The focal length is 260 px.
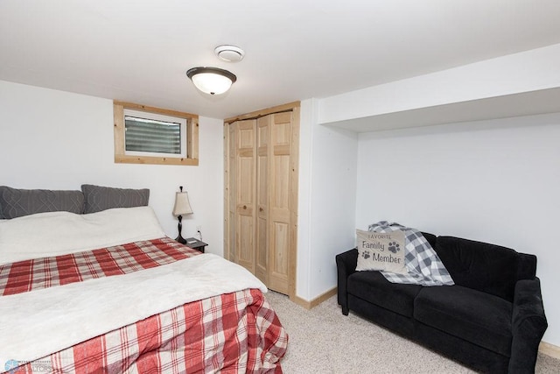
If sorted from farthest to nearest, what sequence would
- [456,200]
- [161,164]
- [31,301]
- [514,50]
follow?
1. [161,164]
2. [456,200]
3. [514,50]
4. [31,301]

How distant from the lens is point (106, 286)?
4.52 ft

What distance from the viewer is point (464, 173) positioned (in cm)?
246

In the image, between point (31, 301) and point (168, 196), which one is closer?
point (31, 301)

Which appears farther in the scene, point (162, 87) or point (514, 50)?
point (162, 87)

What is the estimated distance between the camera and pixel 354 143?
317 cm

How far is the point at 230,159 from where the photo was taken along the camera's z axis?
3574 mm

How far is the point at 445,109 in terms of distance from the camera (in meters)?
2.01

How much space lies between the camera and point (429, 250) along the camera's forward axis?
243cm

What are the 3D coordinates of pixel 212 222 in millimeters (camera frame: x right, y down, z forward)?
(-947, 501, 3676)

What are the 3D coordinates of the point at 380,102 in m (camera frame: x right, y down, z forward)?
(0.84, -0.70, 2.20)

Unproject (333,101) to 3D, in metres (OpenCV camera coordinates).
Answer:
(0.52, -0.82, 2.53)

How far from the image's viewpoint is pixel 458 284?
2.29m

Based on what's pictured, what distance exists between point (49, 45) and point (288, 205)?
88.1 inches

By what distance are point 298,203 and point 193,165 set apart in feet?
5.08

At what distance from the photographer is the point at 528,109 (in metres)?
1.97

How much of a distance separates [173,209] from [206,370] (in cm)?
211

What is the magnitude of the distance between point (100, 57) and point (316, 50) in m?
1.43

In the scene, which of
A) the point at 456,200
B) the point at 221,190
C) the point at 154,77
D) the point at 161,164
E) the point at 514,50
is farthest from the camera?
the point at 221,190

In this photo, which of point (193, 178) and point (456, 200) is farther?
point (193, 178)

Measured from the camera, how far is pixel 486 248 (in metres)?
2.22

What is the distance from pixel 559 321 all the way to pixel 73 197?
417 centimetres

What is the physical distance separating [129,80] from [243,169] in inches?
62.2
